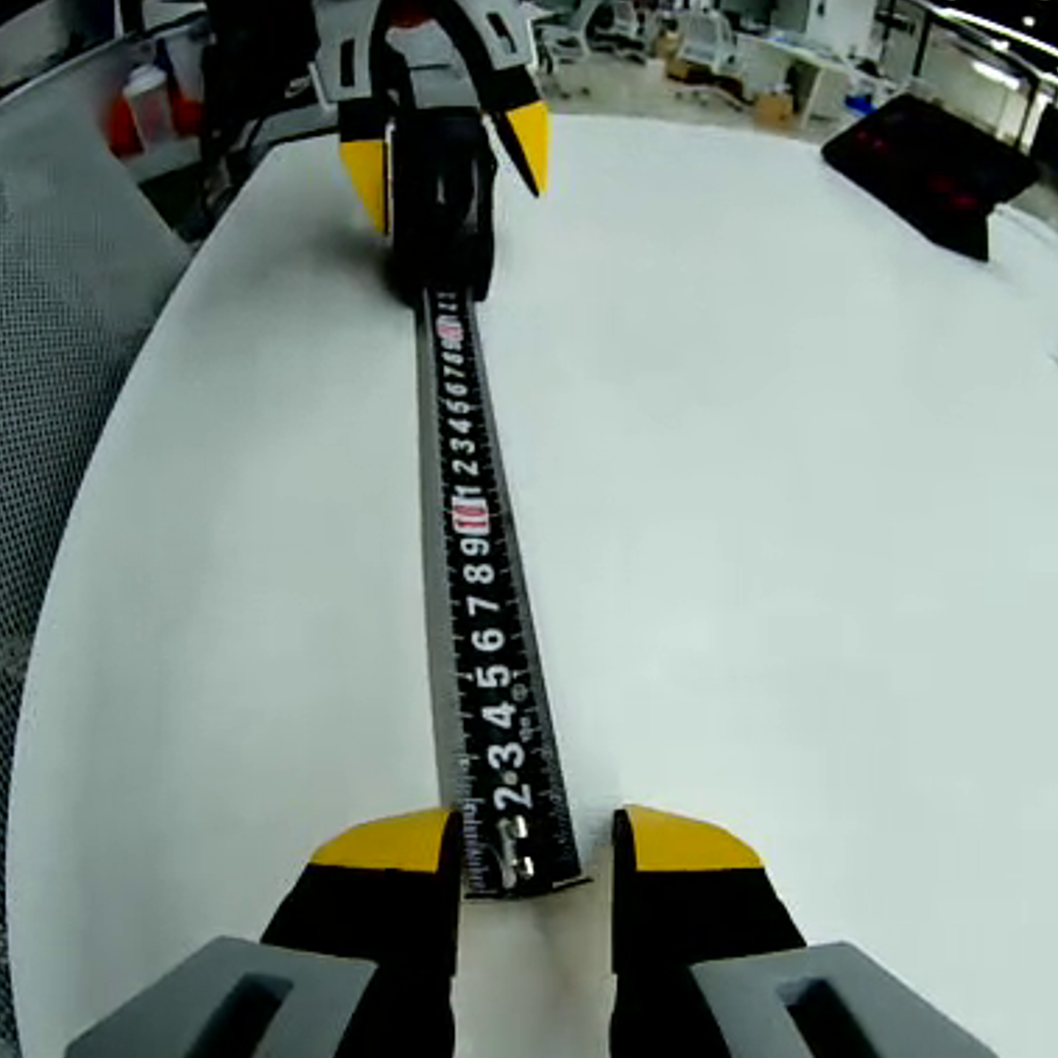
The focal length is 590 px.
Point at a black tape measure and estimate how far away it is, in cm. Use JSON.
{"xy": [495, 729], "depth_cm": 13.4}
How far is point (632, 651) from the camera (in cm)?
14.9
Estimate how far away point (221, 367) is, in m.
0.21
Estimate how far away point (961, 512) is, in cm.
18.1
